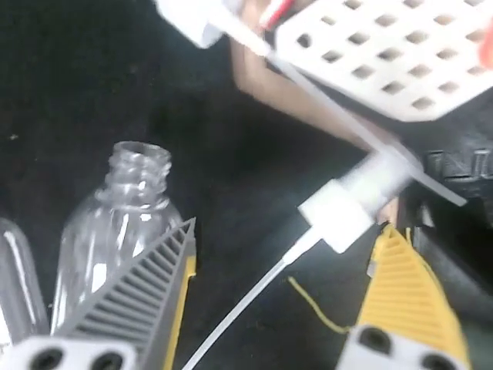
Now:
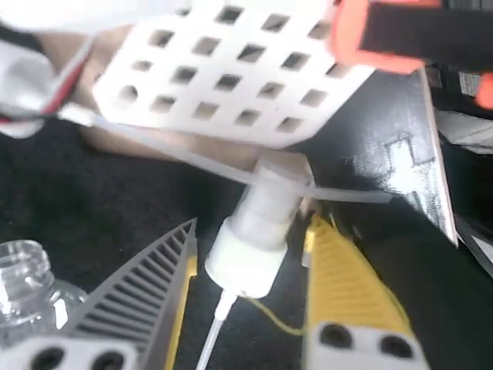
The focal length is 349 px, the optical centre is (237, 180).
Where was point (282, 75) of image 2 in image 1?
[433, 62]
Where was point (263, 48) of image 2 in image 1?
[427, 36]
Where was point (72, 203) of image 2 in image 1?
[193, 127]
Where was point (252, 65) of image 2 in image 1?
[414, 46]
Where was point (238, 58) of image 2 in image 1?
[406, 38]
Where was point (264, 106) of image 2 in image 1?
[409, 83]
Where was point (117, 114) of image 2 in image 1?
[290, 54]
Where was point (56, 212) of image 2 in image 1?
[175, 131]
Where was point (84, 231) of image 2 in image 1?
[192, 155]
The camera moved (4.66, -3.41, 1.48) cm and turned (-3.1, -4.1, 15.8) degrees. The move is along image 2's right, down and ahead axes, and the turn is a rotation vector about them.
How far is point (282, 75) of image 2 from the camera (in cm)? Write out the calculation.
Match in image 1: (433, 62)
Lens distortion: small
Without the rotation = (433, 62) rotated by (3.1, 4.1, -15.8) degrees = (427, -21)
Shift in x = 427 − 282 = 145 px
Pixels from centre = 427 − 237 = 190 px
Depth = (focal length × move right − pixels from centre × move ahead) / shift = (349 × 4.66 − 190 × 1.48) / 145 = (1626.34 − 281.2) / 145 = 1345.14 / 145 = 9.3 cm
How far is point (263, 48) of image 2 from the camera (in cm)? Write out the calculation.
Match in image 1: (427, 36)
Lens distortion: small
Without the rotation = (427, 36) rotated by (3.1, 4.1, -15.8) degrees = (413, -46)
Shift in x = 413 − 263 = 150 px
Pixels from centre = 413 − 237 = 176 px
Depth = (focal length × move right − pixels from centre × move ahead) / shift = (349 × 4.66 − 176 × 1.48) / 150 = (1626.34 − 260.48) / 150 = 1365.86 / 150 = 9.1 cm
